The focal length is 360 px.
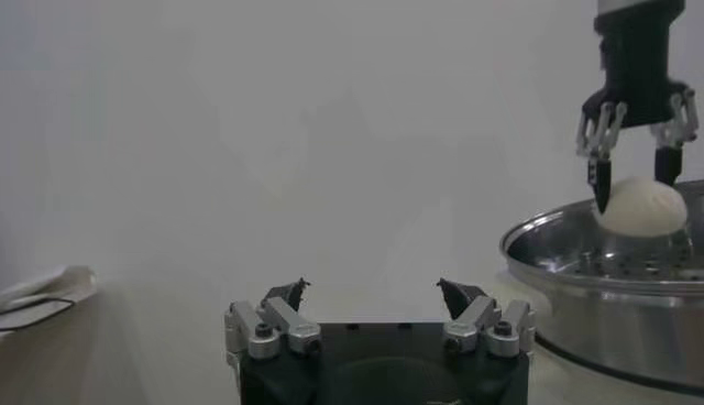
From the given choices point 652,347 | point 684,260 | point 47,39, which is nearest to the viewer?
point 652,347

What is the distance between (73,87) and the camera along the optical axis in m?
0.59

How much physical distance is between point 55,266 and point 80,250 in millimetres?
53

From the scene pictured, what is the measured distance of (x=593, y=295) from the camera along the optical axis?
0.25 metres

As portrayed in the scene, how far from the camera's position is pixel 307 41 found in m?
0.59

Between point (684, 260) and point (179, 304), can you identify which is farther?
point (179, 304)

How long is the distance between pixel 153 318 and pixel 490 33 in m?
0.76

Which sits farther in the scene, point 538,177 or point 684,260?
point 538,177

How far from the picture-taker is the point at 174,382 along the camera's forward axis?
2.173ft

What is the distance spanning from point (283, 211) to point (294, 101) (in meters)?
0.18

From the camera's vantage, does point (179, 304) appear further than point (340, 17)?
Yes

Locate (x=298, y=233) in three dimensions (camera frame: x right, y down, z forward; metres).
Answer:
(-0.095, 0.051, 0.628)

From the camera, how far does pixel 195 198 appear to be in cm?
61.7

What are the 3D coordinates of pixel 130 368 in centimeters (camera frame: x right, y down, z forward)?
(-41.1, 30.1, 65.8)

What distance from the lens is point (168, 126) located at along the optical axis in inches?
23.66

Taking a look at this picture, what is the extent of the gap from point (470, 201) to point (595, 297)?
380 millimetres

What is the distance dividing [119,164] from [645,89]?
72.0 cm

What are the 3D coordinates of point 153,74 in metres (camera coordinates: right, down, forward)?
(-0.330, -0.213, 0.590)

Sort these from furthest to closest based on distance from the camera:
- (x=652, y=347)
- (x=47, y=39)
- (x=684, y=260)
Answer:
1. (x=47, y=39)
2. (x=684, y=260)
3. (x=652, y=347)

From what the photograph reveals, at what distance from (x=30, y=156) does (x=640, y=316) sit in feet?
2.74

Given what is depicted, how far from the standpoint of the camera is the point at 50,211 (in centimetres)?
61.7

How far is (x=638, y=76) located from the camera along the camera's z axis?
0.32m

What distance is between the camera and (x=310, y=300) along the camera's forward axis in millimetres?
644
